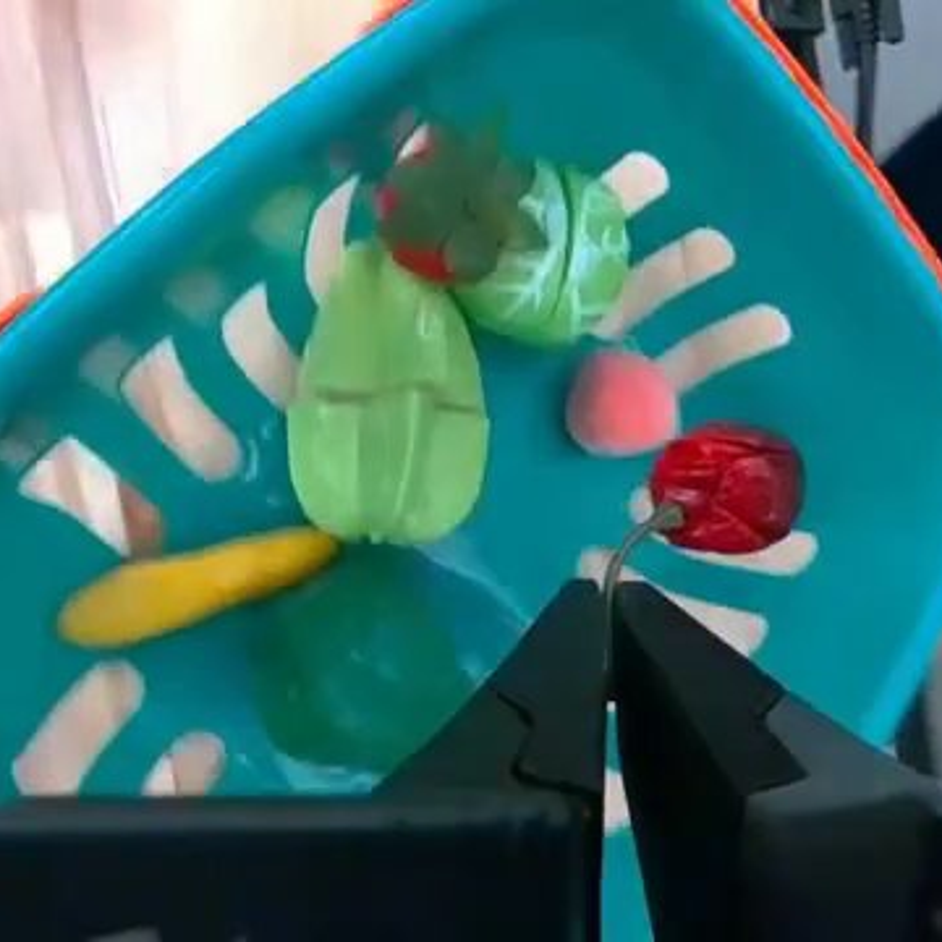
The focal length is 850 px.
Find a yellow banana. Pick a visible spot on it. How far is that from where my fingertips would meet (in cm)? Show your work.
Where the fingertips would meet: pixel (623, 626), depth: about 11.0 cm
Yellow banana: pixel (153, 597), depth: about 20.2 cm
Forward = object depth - fingertip depth = 20.2 - 11.0 = 9.2 cm
Right of the fingertips: about -10.4 cm
Down from the fingertips: about 1.0 cm
Distance = sqrt(forward^2 + right^2 + down^2) = sqrt(9.2^2 + (-10.4)^2 + 1.0^2) = 13.9 cm
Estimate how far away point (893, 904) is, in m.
0.040
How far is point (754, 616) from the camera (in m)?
0.221
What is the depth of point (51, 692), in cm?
19.5
